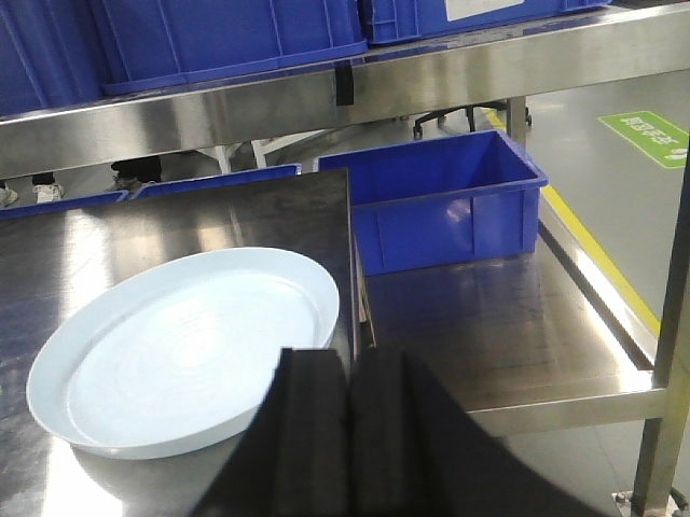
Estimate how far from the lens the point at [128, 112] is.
Looks like 55.4cm.
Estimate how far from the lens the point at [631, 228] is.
Looks like 193.9cm.
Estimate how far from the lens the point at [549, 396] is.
Looks like 77.7cm.
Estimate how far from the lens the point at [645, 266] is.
Looks like 172.2cm.
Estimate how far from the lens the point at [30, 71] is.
Looks like 58.2cm.
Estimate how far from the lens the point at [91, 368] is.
Looks like 33.5cm.
